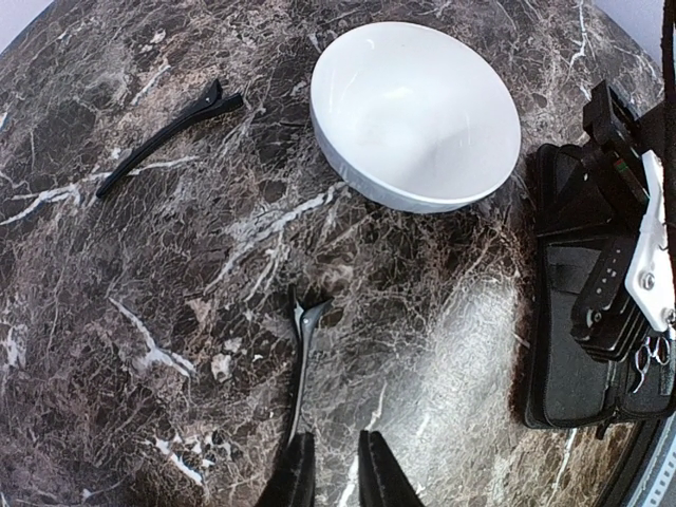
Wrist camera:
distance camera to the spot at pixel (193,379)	0.197 meters
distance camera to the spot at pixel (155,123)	0.223 meters
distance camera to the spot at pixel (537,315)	0.224 meters
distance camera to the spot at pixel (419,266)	0.225 meters
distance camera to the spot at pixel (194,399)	0.195 meters
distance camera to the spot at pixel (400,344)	0.215 meters
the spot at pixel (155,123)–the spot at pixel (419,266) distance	0.205 meters
